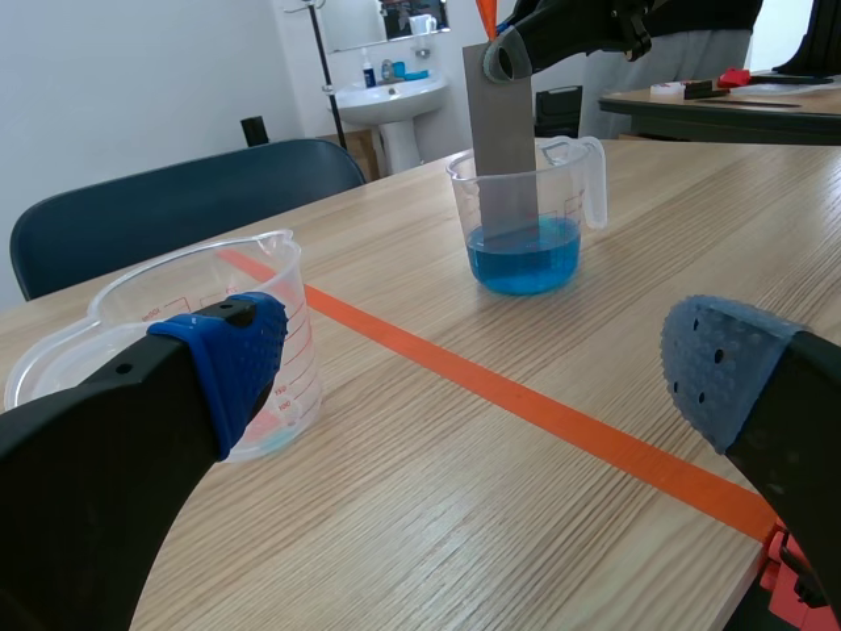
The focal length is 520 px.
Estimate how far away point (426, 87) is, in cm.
221.5
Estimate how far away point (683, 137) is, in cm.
83.0
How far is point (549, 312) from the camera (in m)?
0.33
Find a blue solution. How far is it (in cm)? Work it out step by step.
Pixel: (521, 263)
Opposite edges: (471, 265), (579, 249)
Span in pixels = √((579 - 471)² + (265 - 249)²) = 109 px
True span ≈ 7.3 cm
Distance = focal length · true span / span in pixels = 520 · 7.3 / 109 = 34.8 cm
